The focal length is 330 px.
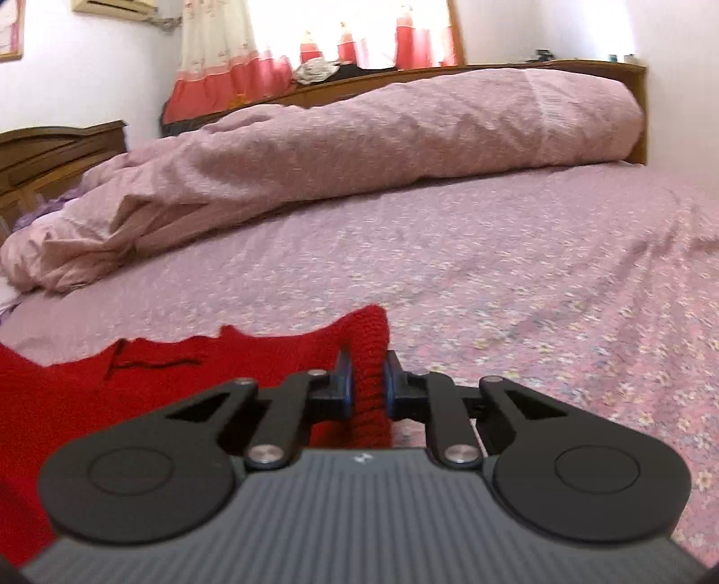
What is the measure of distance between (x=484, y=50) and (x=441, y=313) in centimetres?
261.6

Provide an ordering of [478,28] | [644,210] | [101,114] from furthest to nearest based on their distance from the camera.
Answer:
1. [478,28]
2. [101,114]
3. [644,210]

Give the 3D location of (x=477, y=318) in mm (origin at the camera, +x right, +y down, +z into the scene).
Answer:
(79, 28, 225)

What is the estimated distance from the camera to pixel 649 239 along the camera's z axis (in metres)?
0.242

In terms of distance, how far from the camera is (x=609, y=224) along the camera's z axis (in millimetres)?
294

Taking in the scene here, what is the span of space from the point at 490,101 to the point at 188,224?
55.4 cm

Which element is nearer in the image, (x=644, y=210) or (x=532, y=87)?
(x=644, y=210)

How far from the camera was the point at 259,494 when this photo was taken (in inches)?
1.77

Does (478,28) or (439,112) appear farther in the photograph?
(478,28)

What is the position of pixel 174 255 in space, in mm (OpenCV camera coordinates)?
(-315, -37, 491)

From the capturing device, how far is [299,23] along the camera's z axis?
2.012 m

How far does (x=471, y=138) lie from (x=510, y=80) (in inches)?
9.37

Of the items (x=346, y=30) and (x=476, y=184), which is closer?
(x=476, y=184)

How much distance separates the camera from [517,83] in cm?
53.4

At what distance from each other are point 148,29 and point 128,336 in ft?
9.365

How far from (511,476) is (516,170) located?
0.552 m

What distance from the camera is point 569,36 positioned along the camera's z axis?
5.076 feet

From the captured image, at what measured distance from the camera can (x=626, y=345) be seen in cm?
16.0

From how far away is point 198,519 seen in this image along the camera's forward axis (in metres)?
0.036

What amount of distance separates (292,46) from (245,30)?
1.357 feet

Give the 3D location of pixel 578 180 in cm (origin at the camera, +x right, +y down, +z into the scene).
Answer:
(32.9, -15.0, 42.2)

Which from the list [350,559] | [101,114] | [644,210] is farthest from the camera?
[101,114]

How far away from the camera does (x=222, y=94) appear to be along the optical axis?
6.780 feet
